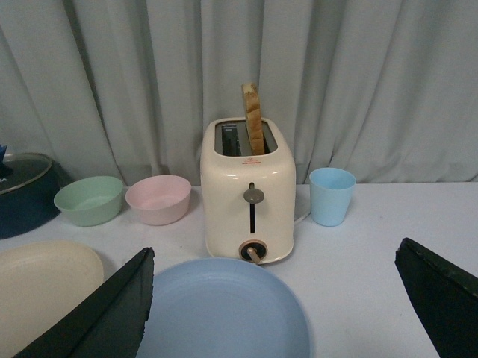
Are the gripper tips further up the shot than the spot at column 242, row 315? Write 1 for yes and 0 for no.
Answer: 1
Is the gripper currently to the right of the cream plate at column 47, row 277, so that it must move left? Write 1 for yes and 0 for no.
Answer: 1
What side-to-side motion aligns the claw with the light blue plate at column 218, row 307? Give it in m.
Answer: 0.035 m to the left
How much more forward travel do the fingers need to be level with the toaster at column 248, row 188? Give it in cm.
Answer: roughly 24.0 cm
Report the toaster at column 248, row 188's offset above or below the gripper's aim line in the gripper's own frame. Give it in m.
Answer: 0.121 m down
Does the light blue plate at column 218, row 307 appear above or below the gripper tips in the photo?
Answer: below
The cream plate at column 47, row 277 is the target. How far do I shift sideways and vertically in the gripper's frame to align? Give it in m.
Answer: 0.284 m to the left, then 0.261 m down
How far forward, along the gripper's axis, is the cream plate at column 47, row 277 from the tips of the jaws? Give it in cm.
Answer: roughly 22.1 cm
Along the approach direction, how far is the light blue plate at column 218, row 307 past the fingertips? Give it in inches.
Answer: roughly 6.6 in
